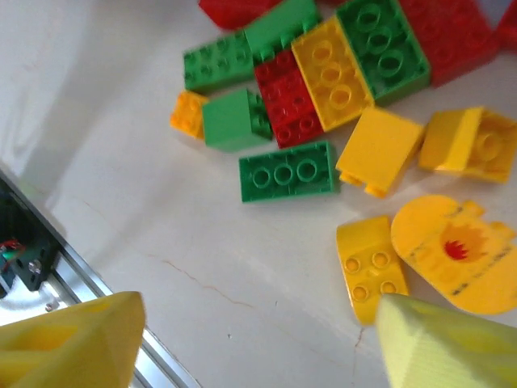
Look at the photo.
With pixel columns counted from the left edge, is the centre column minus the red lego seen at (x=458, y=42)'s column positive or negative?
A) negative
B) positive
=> A)
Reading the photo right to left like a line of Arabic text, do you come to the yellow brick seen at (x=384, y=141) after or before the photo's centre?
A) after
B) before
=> B)
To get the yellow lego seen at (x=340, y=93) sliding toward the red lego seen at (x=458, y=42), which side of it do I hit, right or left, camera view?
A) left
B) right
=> A)
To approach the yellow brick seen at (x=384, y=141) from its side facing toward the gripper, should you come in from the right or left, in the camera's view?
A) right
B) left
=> B)
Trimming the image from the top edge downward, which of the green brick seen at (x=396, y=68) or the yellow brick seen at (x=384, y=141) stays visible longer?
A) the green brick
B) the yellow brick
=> B)
